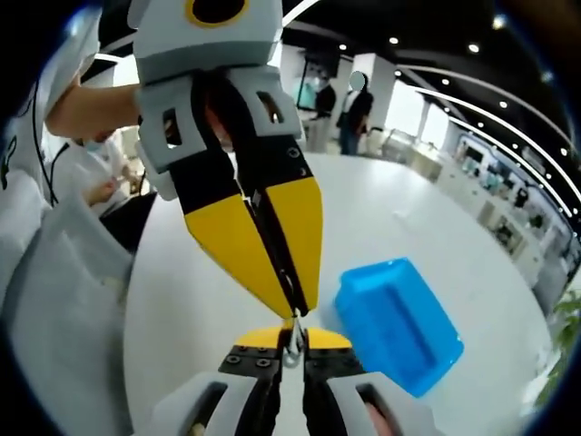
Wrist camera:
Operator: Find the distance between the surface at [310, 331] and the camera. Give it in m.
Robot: 0.092 metres
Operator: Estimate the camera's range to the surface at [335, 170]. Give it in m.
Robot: 0.633 metres
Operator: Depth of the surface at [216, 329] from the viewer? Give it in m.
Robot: 0.193 metres
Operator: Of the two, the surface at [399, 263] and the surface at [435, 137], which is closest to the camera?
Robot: The surface at [399, 263]
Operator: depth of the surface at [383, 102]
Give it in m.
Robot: 3.071 metres
